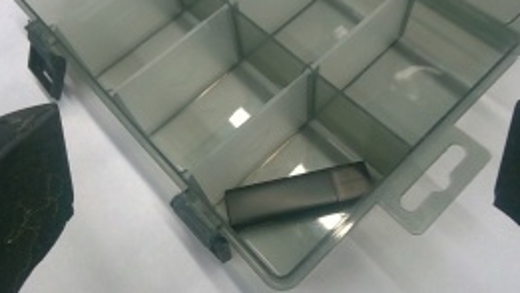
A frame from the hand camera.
A gripper closing on the small shiny metal stick needs an opening of about 1.7 centimeters.
Taking its longest dimension, the small shiny metal stick measures about 6.0 centimeters.
